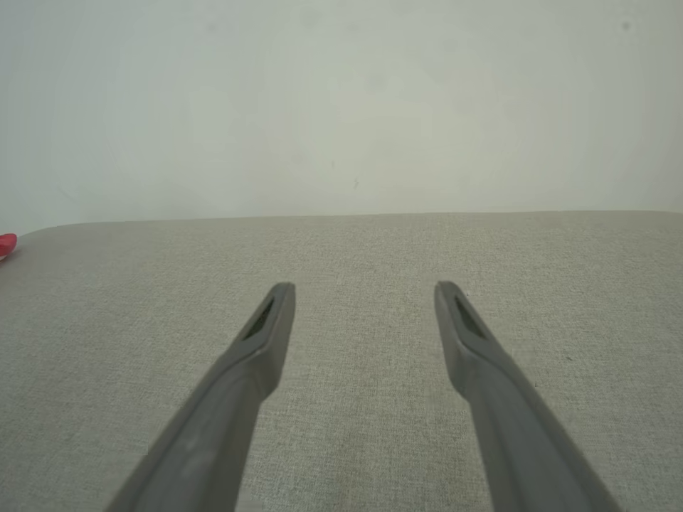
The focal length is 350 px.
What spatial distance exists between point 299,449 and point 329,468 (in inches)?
0.79

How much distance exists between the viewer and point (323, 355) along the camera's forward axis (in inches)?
9.65

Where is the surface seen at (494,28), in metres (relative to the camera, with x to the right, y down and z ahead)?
(0.197, -0.295, 0.429)

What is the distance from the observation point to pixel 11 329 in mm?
326

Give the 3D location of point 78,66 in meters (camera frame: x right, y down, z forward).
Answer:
(-0.411, -0.297, 0.565)

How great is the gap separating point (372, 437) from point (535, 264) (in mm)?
212

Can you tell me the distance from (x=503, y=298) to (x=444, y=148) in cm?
32.0

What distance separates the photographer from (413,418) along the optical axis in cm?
20.0

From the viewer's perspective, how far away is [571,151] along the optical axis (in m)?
0.481

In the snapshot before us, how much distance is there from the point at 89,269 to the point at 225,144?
282mm

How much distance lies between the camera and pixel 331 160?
56.3 centimetres

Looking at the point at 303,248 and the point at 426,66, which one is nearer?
the point at 303,248

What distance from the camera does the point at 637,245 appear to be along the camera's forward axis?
313 mm

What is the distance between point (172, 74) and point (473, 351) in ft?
2.032

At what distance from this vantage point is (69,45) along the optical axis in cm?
55.0

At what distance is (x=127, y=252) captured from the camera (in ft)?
1.410

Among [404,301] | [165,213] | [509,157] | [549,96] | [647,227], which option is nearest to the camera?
[404,301]

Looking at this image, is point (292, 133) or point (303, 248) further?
point (292, 133)

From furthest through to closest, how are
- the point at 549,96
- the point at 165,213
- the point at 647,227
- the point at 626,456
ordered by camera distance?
the point at 165,213, the point at 549,96, the point at 647,227, the point at 626,456

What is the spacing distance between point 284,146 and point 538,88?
38.1cm

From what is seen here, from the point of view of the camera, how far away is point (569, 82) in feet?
1.441

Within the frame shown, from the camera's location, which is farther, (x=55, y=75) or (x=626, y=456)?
(x=55, y=75)

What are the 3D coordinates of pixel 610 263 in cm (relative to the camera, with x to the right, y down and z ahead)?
(24.2, 0.7, 29.1)
